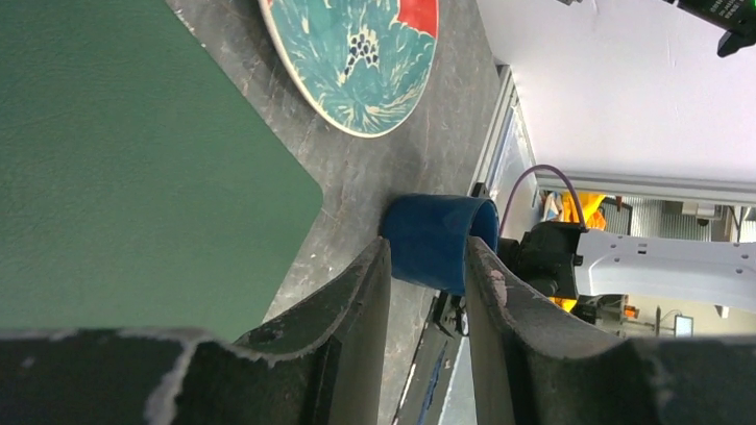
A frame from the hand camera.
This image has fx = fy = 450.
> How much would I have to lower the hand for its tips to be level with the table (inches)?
~5.9 in
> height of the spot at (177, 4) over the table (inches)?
~0.0 in
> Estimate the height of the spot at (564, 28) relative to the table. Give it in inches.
~3.7 in
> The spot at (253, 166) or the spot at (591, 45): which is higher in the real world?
The spot at (591, 45)
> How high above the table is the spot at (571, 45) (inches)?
~3.9 in
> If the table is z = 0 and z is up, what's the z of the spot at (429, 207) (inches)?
~1.6 in
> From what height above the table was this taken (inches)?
~8.5 in
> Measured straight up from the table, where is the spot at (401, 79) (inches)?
~0.7 in
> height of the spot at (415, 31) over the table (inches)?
~0.7 in
